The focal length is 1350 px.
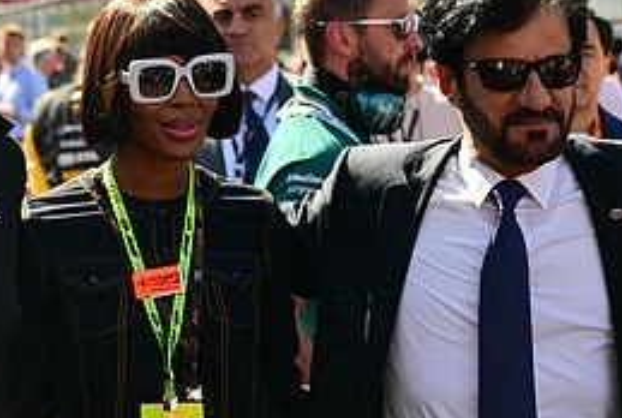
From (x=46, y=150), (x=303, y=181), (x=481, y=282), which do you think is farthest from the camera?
(x=46, y=150)

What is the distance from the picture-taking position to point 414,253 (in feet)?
9.27

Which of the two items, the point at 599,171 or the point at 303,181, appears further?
the point at 303,181

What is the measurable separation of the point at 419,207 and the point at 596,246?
0.37m

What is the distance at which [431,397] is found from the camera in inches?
109

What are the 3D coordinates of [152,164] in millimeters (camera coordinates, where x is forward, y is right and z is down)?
(2927, -344, -96)

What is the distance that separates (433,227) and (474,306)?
200 millimetres

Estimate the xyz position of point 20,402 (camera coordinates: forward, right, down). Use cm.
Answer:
(284, -62, 41)

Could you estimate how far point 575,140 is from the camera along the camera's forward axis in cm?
292

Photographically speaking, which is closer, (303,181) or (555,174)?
(555,174)

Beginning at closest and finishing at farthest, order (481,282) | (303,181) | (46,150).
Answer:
(481,282) < (303,181) < (46,150)

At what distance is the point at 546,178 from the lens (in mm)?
2809

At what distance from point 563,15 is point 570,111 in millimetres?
198

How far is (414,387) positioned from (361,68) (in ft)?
5.80

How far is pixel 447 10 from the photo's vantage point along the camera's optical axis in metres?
2.84

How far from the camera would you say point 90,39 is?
2.98 m

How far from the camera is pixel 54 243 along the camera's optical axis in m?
2.81

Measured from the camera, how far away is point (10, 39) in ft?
58.9

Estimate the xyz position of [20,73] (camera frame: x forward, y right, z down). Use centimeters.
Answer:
(1638, -354, -165)

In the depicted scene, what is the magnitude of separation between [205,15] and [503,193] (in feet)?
2.51

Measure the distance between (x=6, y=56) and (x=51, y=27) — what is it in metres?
45.6

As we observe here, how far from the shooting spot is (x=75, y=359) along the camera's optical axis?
2.79 metres
